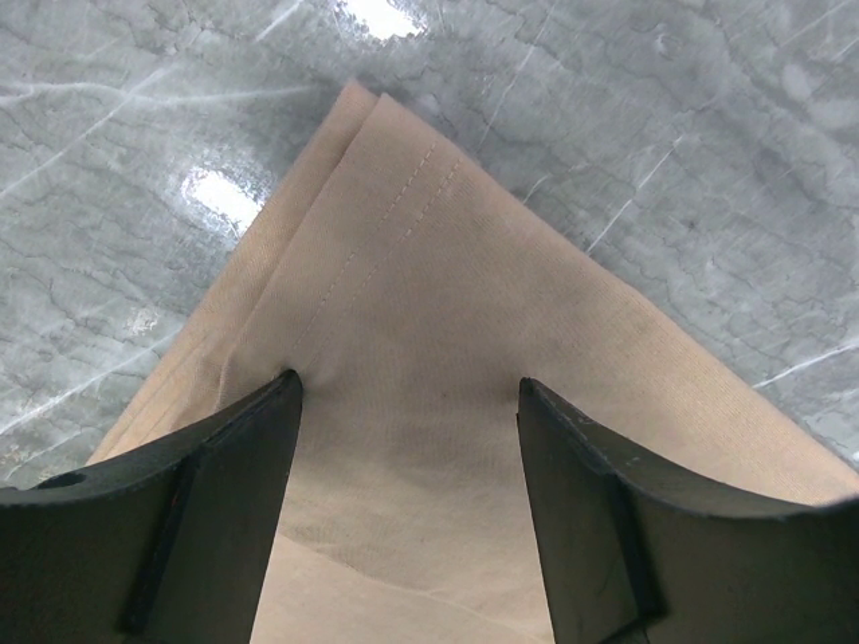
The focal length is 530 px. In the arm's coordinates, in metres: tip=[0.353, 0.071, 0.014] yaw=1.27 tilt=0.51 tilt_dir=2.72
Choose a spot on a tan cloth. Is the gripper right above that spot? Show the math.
Tan cloth: pixel (392, 278)
Going straight down, the gripper lands at: (406, 380)
Error right in the image ≈ -0.003 m
Error up in the image ≈ 0.031 m
Image right, in the arm's axes = (cos(yaw), sin(yaw)) = (cos(1.27), sin(1.27)) = (0.296, 0.955)
Image up, in the arm's axes = (-sin(yaw), cos(yaw)) = (-0.955, 0.296)
Move = error right × image right + error up × image up = -0.003 × (0.296, 0.955) + 0.031 × (-0.955, 0.296) = (-0.030, 0.006) m
Goal = tip + move = (0.353, 0.071) + (-0.030, 0.006) = (0.323, 0.077) m
Length of the move = √((-0.030)² + 0.006²) = 0.031 m
Lined up (within 0.02 m)? 0.031 ≥ 0.02, so no
